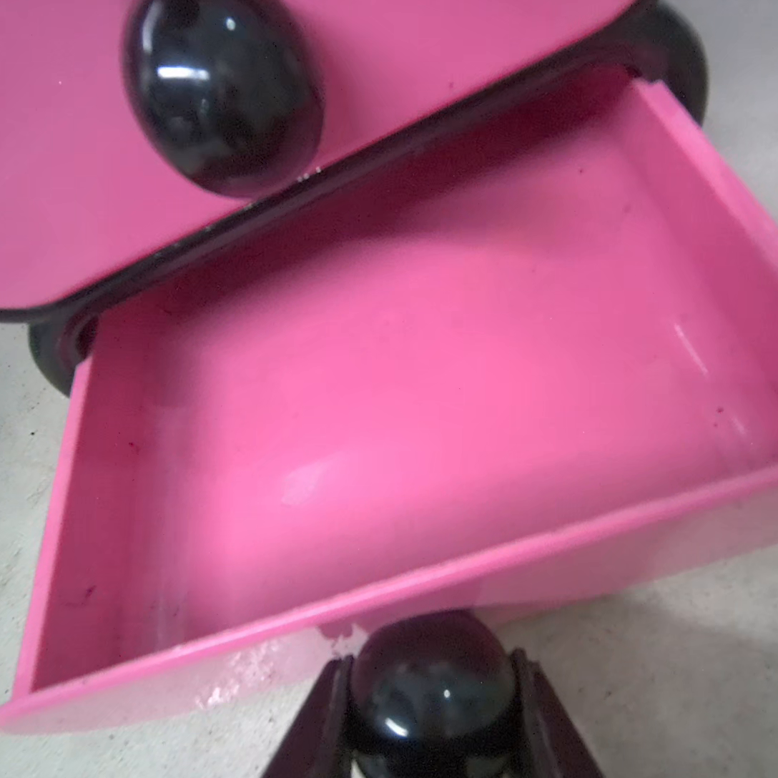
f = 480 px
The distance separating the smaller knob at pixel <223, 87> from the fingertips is ten centimetres.
